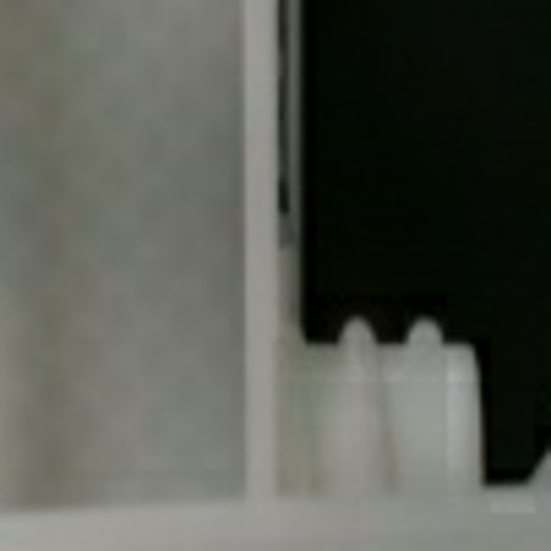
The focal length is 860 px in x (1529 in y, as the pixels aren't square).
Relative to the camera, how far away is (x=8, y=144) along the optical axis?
0.152 metres

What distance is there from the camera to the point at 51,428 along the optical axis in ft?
0.497

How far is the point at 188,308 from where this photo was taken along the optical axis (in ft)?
0.485

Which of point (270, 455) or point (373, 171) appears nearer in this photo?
point (270, 455)

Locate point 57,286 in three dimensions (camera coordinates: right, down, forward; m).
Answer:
(-0.037, 0.001, 0.151)

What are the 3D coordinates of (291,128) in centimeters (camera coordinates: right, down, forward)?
(0.2, -1.2, 12.5)

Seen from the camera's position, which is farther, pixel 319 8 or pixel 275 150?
pixel 319 8

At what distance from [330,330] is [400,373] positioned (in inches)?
2.22

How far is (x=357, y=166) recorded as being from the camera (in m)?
0.145

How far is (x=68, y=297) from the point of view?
0.495ft

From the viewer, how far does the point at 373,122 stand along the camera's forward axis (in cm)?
14.4

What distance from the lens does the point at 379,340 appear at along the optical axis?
5.69 inches

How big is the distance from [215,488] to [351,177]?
0.125ft

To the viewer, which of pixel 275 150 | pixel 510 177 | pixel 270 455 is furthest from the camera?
pixel 510 177

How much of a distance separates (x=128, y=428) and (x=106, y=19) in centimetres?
3.9

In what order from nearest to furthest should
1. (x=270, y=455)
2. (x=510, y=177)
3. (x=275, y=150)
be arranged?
1. (x=270, y=455)
2. (x=275, y=150)
3. (x=510, y=177)

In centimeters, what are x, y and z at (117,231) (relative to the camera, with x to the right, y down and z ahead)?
(-2.7, -0.4, 14.9)

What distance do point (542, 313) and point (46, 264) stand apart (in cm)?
8.4

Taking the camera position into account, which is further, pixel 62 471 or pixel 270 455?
pixel 62 471

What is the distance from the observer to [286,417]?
0.089 meters

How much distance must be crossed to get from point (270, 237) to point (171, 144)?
0.051 metres

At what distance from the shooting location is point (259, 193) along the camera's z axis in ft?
0.339
